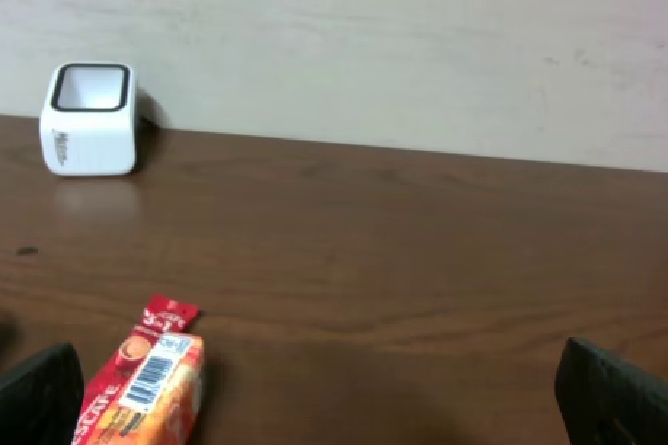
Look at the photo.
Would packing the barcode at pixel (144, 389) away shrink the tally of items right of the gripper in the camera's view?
No
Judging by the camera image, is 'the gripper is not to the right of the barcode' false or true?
False
